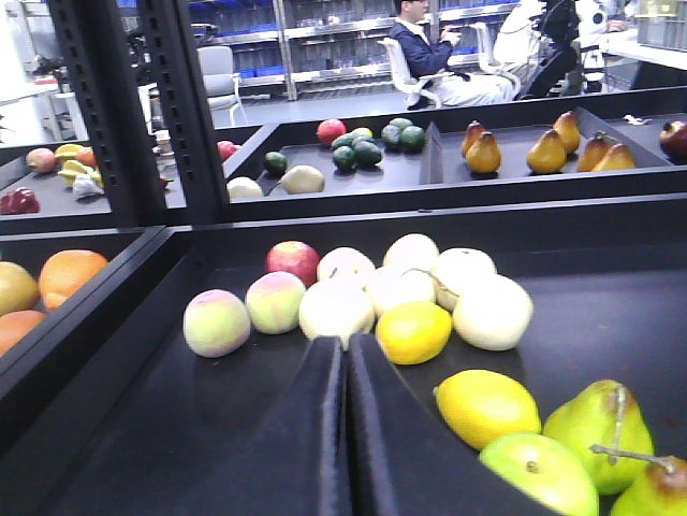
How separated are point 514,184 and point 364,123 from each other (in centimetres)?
75.7

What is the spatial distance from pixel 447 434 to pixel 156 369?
23.65 inches

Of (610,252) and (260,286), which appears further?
(610,252)

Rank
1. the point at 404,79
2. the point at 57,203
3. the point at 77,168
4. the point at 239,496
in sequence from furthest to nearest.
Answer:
the point at 404,79, the point at 77,168, the point at 57,203, the point at 239,496

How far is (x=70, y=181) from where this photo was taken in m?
1.417

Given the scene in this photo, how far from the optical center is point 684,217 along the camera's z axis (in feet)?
2.454

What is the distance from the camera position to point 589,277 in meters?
0.702

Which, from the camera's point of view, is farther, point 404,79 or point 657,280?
point 404,79

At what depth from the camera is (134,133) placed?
2.845 ft

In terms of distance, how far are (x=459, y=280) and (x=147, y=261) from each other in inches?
17.17

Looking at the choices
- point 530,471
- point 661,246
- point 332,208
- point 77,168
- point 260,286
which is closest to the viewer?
point 530,471

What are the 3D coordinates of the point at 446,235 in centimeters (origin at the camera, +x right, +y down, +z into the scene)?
(15.7, -1.0, 79.7)

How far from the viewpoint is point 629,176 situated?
0.843 metres

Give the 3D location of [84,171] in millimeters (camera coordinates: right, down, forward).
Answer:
(-676, -187, 1404)

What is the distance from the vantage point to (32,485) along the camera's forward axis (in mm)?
453

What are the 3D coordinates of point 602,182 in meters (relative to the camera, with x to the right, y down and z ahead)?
(0.416, -0.096, 0.851)

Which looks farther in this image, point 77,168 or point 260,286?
point 77,168

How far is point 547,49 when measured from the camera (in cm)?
238.8

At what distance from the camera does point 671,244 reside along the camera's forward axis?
2.495 ft

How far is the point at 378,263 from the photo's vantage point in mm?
824

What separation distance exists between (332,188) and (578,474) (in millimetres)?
887

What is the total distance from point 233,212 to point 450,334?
469mm

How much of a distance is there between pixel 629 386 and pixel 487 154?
68.8cm
